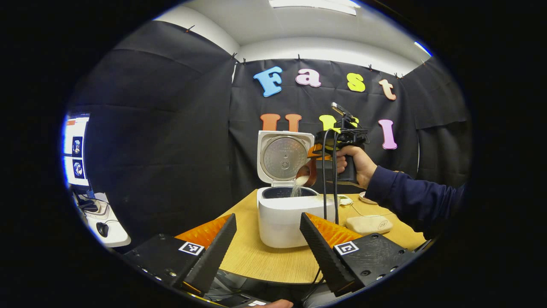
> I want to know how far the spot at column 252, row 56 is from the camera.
1019mm
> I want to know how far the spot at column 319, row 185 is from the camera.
911mm
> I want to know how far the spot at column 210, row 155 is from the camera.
837mm
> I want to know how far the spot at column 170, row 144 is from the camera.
599mm
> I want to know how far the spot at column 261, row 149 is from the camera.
501mm
